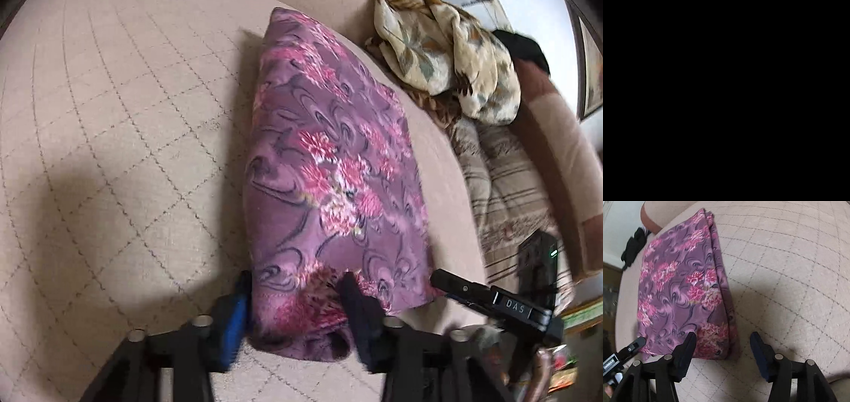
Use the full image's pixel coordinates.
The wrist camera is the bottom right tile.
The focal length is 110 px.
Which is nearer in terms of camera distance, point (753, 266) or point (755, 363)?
point (755, 363)

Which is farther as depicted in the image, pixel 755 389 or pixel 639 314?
pixel 639 314

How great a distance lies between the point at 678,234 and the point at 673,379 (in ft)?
0.79

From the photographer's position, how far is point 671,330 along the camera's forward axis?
0.463ft

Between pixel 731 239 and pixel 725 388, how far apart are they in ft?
0.72

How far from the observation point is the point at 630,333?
0.29 m

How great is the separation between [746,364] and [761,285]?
0.297ft

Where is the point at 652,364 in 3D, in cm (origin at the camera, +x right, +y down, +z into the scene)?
(-5.4, 4.6, 6.1)

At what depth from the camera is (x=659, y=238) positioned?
21.6 cm

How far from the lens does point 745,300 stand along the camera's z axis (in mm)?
131

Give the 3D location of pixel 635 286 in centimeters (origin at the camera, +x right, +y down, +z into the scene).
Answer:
(-36.7, -6.5, 35.3)

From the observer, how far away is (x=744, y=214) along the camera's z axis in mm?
173

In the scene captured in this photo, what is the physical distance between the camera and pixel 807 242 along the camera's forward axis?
4.22 inches

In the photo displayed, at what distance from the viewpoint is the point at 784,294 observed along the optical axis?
0.11 m

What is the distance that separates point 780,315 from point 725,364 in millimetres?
85

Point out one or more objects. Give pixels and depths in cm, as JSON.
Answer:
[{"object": "cloth", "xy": [681, 283], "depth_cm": 15.1}, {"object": "bare cushion", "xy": [798, 272], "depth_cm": 10.7}]

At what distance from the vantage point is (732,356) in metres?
0.12
